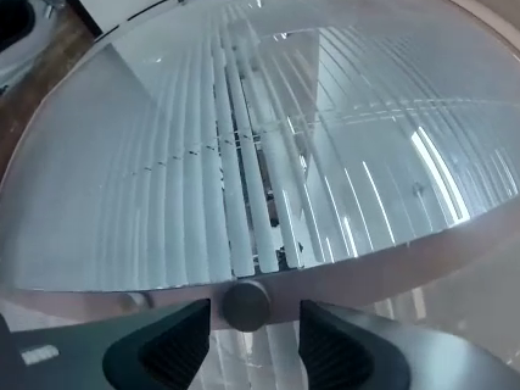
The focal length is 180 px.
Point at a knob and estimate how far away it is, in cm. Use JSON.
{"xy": [247, 305], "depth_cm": 10.2}
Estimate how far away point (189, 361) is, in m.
0.068
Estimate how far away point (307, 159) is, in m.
0.166
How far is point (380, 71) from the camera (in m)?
0.193
